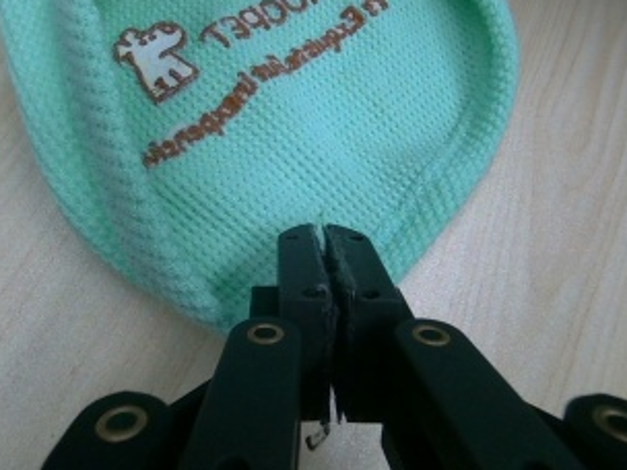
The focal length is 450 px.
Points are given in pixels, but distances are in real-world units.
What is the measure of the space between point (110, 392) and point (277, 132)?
0.072 m

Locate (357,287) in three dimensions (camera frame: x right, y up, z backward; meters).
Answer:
(0.007, -0.009, -0.076)

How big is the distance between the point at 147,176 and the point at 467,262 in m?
0.089

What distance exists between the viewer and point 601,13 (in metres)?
0.173

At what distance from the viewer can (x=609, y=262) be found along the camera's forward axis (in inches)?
5.59

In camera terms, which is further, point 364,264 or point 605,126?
point 605,126

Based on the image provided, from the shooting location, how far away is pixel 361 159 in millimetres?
113

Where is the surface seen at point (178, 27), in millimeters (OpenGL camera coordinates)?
(-34, 52, -110)

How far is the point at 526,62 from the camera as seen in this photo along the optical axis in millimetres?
157

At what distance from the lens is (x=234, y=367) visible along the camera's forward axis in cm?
6.0

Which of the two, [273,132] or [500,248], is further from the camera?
[500,248]

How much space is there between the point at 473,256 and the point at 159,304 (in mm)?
87

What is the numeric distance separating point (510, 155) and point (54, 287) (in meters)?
0.135

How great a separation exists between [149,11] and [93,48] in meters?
0.021

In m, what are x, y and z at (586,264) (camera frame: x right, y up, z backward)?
(0.082, -0.009, -0.140)

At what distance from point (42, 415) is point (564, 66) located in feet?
0.618

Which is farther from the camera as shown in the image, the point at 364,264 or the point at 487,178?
the point at 487,178

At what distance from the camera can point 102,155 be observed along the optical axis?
0.307 ft

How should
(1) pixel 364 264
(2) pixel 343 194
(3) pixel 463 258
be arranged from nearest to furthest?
(1) pixel 364 264 → (2) pixel 343 194 → (3) pixel 463 258

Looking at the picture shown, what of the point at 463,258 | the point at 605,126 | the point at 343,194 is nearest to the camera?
the point at 343,194

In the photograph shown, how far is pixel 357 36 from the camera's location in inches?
5.01

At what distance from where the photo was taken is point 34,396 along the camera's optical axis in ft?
0.309

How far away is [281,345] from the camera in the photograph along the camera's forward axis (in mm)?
65
